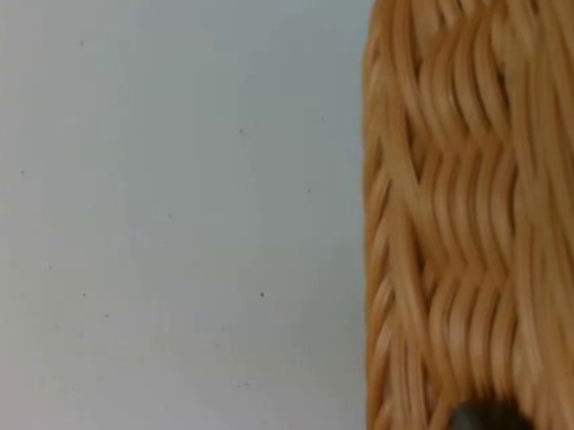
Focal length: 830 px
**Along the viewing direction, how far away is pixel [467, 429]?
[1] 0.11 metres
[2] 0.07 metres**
1

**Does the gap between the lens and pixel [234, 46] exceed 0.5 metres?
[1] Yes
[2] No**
2

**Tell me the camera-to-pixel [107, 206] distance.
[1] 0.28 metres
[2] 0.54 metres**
1

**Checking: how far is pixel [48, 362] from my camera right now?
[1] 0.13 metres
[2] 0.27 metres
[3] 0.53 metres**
2

